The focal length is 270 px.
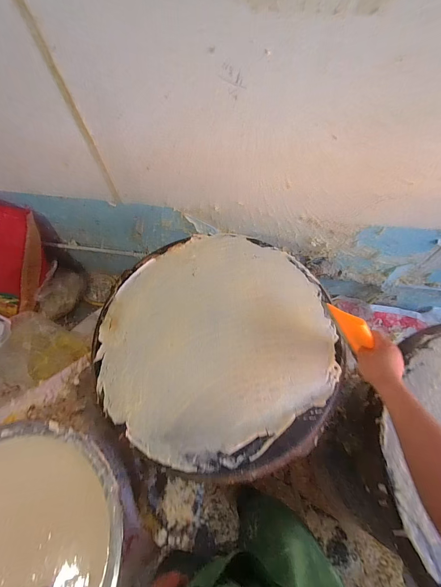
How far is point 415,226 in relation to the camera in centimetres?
94.2

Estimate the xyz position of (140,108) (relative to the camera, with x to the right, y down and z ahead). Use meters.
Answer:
(-0.214, -0.492, 0.727)

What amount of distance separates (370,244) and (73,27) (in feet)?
3.531

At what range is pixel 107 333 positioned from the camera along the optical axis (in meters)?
0.708

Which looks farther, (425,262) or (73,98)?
(425,262)

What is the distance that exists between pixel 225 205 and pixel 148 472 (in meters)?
0.882

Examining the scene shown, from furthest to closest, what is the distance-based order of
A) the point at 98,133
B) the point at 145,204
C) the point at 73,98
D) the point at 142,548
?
the point at 145,204 → the point at 98,133 → the point at 73,98 → the point at 142,548

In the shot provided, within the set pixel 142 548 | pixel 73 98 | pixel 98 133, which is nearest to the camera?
pixel 142 548

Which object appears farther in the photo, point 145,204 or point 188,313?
point 145,204

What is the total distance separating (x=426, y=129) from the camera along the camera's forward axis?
2.113 ft

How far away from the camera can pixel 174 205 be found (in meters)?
1.030

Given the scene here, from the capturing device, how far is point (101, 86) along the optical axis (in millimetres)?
692

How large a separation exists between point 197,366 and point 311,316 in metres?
0.320

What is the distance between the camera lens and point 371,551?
1087mm

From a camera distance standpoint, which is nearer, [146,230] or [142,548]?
[142,548]

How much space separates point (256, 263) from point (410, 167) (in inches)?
19.23

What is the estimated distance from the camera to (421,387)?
62.7 centimetres

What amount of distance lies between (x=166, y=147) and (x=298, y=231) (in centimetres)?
54.6

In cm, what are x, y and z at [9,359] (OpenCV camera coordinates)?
(-87.4, 27.5, 113.0)

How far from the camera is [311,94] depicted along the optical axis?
0.639 meters

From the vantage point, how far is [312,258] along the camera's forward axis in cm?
115.6

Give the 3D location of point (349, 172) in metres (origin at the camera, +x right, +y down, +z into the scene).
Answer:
(0.381, -0.356, 0.804)

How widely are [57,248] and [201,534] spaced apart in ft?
4.872
